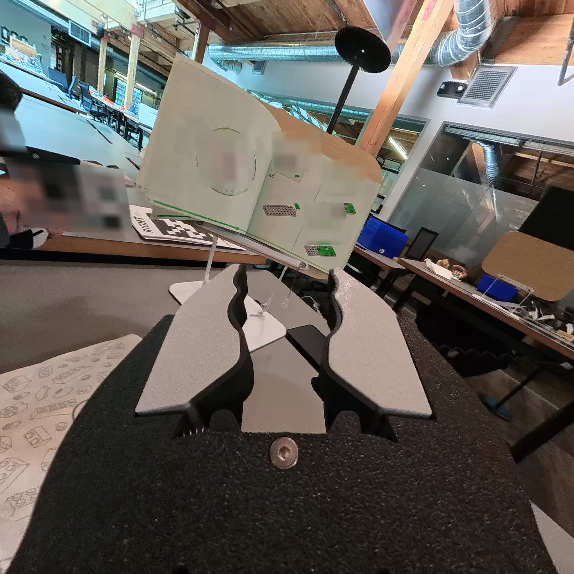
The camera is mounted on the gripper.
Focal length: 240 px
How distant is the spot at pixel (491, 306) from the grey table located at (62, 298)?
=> Approx. 1.679 m
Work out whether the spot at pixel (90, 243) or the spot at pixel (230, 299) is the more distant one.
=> The spot at pixel (90, 243)
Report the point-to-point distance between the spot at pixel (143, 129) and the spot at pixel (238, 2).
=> Approx. 2.611 m
